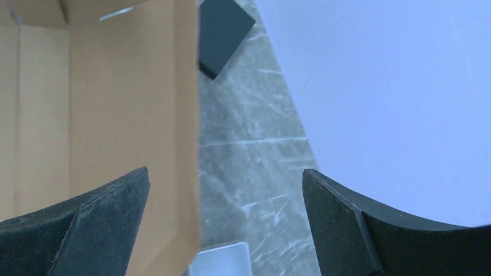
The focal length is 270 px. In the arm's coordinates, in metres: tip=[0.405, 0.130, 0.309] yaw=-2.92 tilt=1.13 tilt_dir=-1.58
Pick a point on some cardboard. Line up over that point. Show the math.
Cardboard: at (85, 92)
Where the gripper would land: (168, 186)
Error right in the image ≈ -0.095 m
Error up in the image ≈ 0.123 m
Image right, in the arm's axes = (cos(yaw), sin(yaw)) = (cos(-2.92), sin(-2.92)) = (-0.976, -0.220)
Image up, in the arm's axes = (-sin(yaw), cos(yaw)) = (0.220, -0.976)
Move = error right × image right + error up × image up = -0.095 × (-0.976, -0.220) + 0.123 × (0.220, -0.976) = (0.120, -0.099) m
Target = tip + move = (0.405, 0.130) + (0.120, -0.099) = (0.525, 0.031) m
Distance to move = √(0.120² + (-0.099)²) = 0.156 m
Already lined up (within 0.02 m)? 0.156 ≥ 0.02, so no
